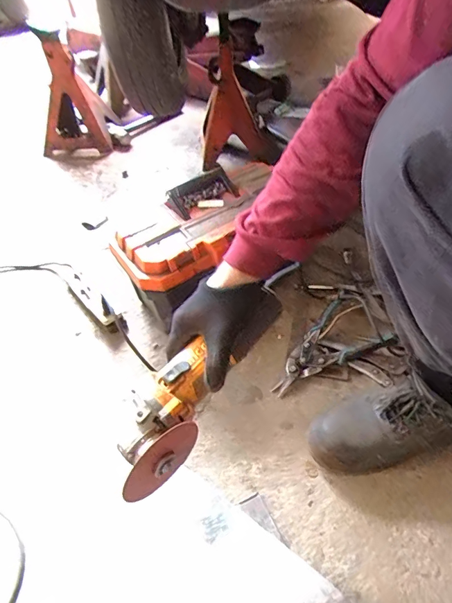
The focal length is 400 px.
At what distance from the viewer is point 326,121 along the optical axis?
1.317 feet

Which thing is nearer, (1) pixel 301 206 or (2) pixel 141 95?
(1) pixel 301 206

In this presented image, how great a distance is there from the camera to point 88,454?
2.088 ft

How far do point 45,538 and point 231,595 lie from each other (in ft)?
0.903

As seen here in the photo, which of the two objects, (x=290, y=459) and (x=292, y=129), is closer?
(x=290, y=459)

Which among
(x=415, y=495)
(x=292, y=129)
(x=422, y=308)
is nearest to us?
(x=422, y=308)

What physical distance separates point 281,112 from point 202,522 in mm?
1382

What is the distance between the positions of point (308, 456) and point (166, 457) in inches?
11.39

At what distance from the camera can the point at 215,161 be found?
1247 mm

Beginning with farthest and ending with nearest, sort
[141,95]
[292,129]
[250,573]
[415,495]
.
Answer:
[292,129] > [141,95] > [415,495] > [250,573]

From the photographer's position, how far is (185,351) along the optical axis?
47.9 cm

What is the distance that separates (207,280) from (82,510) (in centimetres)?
40.1

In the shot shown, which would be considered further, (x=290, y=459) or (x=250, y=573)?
(x=290, y=459)

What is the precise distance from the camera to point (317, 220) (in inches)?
16.85

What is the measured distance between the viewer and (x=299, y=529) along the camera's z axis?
55.7cm

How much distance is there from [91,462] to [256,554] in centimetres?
28.5

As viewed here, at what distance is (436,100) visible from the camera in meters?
0.287

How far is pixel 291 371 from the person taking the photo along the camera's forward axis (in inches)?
27.80

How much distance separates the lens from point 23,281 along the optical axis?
1007 mm

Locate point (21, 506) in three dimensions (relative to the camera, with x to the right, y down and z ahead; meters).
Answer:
(-0.307, 0.308, 0.596)

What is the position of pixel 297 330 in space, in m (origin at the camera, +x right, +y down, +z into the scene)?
(0.142, 0.058, 0.794)

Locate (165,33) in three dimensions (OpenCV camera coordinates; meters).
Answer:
(-0.137, -0.605, 0.895)

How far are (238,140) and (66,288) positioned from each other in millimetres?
730
